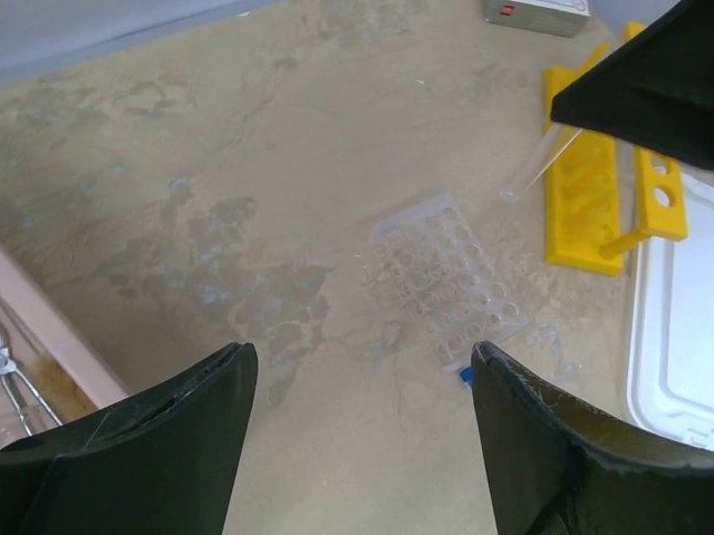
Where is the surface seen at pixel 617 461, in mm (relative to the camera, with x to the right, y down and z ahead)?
(34, 25, 59)

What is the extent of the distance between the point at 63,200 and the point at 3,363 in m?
0.13

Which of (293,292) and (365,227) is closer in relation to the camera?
(293,292)

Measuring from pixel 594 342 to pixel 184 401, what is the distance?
418 mm

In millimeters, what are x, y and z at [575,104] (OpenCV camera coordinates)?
(99, -74, 210)

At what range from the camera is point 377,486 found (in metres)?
0.35

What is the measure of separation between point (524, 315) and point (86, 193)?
0.38 metres

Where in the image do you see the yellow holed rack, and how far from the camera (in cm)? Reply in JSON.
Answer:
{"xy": [582, 206], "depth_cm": 45.4}

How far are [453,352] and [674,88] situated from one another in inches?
10.43

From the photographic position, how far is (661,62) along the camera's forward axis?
17.7cm

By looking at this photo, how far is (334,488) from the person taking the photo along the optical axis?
0.35m

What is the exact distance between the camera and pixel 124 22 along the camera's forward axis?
1.444ft

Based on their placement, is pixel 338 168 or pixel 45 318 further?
pixel 338 168

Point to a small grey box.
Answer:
(534, 10)

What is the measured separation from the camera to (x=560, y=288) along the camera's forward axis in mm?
439

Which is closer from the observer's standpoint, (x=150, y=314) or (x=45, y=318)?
(x=45, y=318)

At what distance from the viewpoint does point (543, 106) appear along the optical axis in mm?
513

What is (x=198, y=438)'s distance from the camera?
0.338ft

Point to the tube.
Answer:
(539, 166)

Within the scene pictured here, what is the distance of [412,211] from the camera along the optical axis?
43.7 cm
